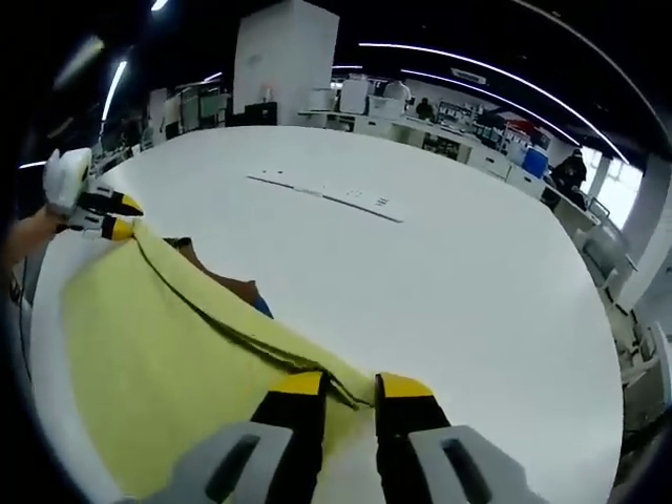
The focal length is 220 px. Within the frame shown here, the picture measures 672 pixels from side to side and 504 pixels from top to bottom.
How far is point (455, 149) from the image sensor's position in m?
3.638

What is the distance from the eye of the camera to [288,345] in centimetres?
12.3

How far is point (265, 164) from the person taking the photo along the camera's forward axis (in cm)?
40.9

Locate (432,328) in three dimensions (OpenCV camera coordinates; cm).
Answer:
(6.6, 4.4, 16.0)

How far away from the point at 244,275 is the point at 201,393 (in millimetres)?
107

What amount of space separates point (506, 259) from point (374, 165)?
1.102ft

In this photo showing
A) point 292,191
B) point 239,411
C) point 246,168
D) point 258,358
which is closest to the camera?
point 239,411

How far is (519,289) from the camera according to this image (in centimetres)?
20.3

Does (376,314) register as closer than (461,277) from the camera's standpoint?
Yes

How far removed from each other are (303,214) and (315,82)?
3.070 m

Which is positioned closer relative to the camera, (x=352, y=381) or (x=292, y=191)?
(x=352, y=381)

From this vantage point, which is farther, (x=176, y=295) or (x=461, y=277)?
(x=461, y=277)

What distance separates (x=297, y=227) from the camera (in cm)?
24.0

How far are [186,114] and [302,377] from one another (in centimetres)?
659.2

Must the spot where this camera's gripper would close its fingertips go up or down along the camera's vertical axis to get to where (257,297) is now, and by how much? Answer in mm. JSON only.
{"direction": "up", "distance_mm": 35}

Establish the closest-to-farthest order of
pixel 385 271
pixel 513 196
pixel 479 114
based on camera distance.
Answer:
pixel 385 271, pixel 513 196, pixel 479 114

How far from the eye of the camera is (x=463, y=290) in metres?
0.193

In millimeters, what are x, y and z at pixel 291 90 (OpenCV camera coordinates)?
(-658, -2143, 1929)

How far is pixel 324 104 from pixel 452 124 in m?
4.096

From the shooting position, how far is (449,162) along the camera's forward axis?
24.32 inches

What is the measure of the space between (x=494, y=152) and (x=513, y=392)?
8.166ft

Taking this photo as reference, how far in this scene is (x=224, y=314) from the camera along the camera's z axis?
135mm

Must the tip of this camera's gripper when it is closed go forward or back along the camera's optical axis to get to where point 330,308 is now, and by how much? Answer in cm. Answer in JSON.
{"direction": "forward", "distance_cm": 3.8}

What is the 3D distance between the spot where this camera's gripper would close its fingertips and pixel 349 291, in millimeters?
66

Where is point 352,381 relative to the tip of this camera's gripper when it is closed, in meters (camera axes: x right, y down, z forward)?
(-0.008, 0.005, -0.017)

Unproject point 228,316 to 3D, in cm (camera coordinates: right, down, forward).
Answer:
(-8.1, 3.1, 13.4)

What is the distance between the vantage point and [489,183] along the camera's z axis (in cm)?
53.0
